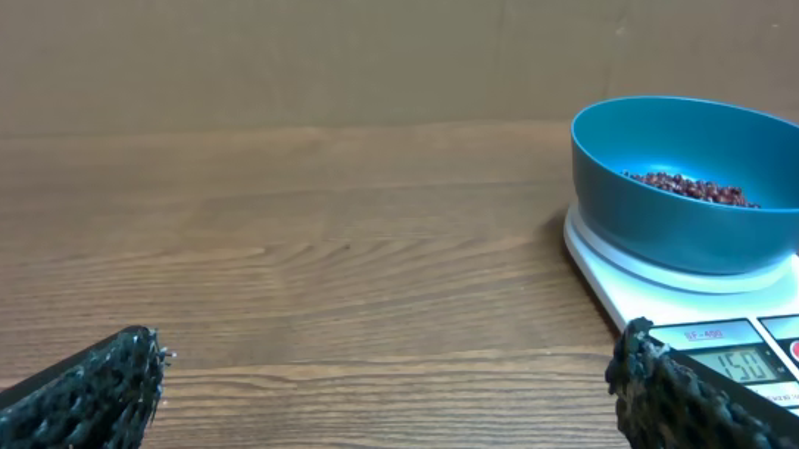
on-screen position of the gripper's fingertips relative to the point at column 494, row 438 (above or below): above
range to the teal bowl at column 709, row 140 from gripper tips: 39.1 cm
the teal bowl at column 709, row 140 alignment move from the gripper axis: right 25.6 cm, down 6.3 cm
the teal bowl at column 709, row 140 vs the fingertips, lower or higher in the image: higher
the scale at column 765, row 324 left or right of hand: right
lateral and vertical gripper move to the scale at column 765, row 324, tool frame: right 22.7 cm, down 13.0 cm
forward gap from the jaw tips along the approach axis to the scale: 15.1 cm
